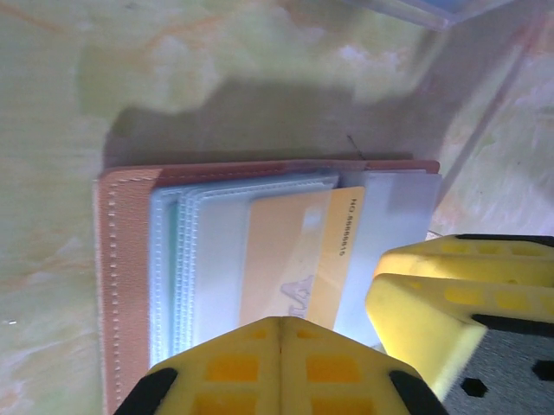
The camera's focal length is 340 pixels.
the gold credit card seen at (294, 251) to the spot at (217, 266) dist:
3 centimeters.
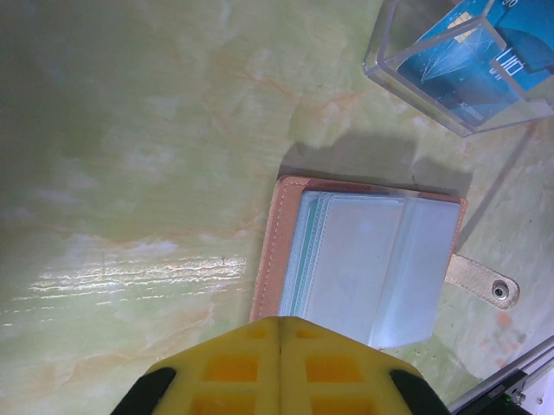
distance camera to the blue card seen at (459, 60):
15 centimeters.
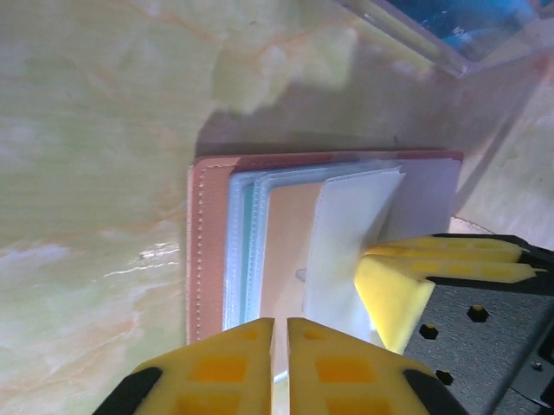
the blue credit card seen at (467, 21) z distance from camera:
14 centimeters.
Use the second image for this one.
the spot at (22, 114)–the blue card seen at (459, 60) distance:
17 centimeters.
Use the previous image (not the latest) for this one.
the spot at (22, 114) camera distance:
9 centimeters.
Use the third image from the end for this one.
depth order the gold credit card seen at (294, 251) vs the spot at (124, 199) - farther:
The gold credit card seen at (294, 251).
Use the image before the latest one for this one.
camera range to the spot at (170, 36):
10 centimeters.
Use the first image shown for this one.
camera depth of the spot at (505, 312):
9 centimeters.
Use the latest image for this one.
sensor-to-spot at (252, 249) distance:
12 centimeters.
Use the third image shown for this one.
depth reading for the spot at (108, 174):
9 centimeters.
